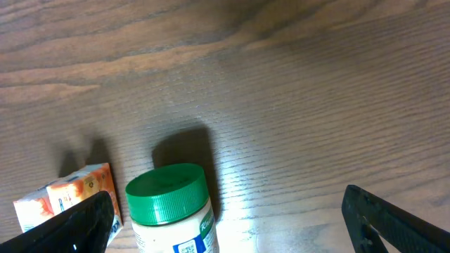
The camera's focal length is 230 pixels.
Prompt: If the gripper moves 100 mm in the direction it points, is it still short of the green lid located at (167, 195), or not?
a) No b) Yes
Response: a

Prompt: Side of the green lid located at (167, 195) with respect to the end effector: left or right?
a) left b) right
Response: a

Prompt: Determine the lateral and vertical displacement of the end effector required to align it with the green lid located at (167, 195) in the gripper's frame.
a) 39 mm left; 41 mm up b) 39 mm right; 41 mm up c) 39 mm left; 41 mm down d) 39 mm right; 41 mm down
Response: c

